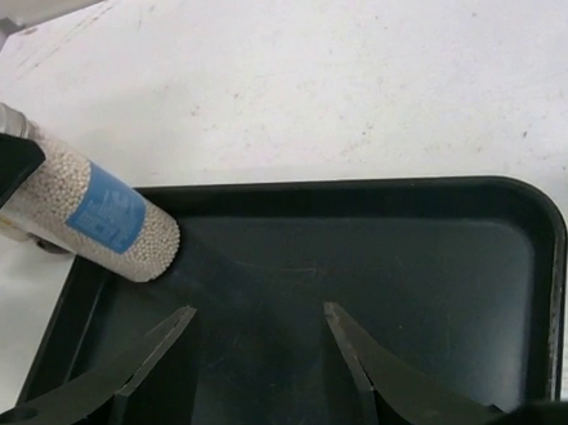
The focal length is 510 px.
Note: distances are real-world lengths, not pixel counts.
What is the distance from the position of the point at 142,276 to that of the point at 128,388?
300 mm

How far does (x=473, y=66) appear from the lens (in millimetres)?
345

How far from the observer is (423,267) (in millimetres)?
291

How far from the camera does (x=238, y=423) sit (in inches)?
11.61

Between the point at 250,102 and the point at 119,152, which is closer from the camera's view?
the point at 250,102

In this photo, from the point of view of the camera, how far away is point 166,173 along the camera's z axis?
1.430 feet

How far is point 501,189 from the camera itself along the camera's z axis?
272 millimetres

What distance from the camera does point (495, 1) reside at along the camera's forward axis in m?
0.364

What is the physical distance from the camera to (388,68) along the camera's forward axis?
0.379 metres

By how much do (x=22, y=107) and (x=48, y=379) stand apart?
1.274 ft

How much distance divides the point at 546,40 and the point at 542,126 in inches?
2.61

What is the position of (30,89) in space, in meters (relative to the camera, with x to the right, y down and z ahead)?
(-0.316, -0.153, 0.634)

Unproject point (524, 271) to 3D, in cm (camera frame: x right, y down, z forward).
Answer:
(12.7, 3.1, 26.5)

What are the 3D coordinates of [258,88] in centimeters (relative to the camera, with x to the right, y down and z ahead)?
(-2.2, -10.4, 43.4)

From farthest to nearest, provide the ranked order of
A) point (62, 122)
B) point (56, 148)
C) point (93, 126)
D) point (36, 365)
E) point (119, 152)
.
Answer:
point (62, 122) → point (93, 126) → point (119, 152) → point (36, 365) → point (56, 148)

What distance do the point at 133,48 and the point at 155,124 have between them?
13.7cm

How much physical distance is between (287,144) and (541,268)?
0.200m

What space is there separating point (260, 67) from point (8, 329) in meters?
0.319

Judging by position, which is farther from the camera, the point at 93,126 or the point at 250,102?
the point at 93,126

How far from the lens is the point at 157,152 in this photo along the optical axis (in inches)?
17.92

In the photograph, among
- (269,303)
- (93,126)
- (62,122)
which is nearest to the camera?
(269,303)

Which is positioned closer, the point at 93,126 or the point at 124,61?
the point at 93,126

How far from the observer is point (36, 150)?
0.277 meters
